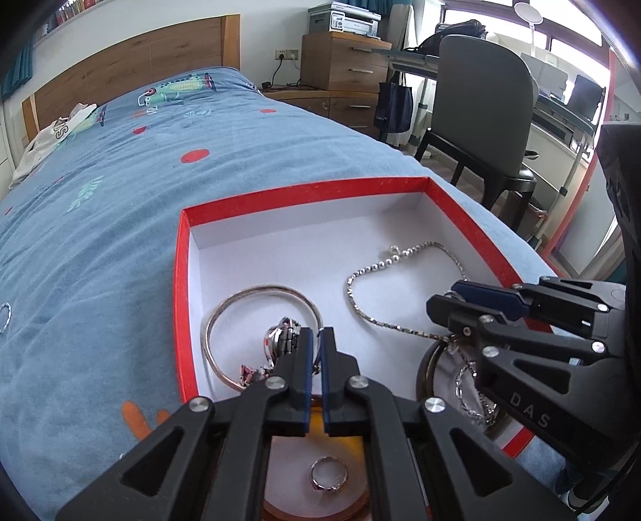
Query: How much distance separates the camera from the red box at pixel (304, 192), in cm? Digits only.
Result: 16.7
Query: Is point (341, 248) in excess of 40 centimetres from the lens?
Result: Nope
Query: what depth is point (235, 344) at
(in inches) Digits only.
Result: 5.0
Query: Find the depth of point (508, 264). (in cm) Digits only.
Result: 13.3
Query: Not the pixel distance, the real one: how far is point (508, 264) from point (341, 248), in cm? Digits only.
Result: 12.4
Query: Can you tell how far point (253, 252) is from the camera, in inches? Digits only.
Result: 6.7
